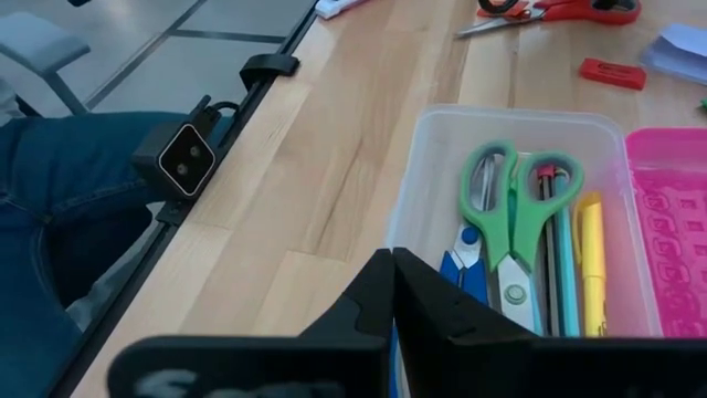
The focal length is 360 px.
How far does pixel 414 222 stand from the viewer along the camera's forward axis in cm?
24.6

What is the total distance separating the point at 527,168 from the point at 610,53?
18.5cm

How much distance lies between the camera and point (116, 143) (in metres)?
0.449

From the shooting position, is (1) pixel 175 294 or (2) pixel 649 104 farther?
(2) pixel 649 104

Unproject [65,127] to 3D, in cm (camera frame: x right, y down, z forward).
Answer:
(-37.9, -9.6, 46.5)

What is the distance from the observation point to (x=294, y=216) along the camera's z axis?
0.870 ft

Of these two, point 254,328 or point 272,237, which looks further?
point 272,237

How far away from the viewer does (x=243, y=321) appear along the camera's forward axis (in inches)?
8.80

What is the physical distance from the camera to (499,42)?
35.6cm

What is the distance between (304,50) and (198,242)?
9.48 inches

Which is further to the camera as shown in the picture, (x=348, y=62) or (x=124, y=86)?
(x=124, y=86)

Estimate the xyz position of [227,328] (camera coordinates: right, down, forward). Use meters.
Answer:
(-0.079, 0.079, 0.222)

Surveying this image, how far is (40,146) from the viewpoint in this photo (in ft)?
1.457

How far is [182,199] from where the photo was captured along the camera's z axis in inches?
10.74

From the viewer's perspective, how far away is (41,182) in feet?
1.399

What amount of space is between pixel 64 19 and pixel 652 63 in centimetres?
324.1

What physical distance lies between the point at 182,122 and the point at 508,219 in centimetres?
23.4

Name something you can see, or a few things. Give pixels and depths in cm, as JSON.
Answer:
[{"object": "yellow pen", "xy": [593, 260], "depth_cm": 20.4}, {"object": "small red eraser", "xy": [613, 73], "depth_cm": 30.3}]
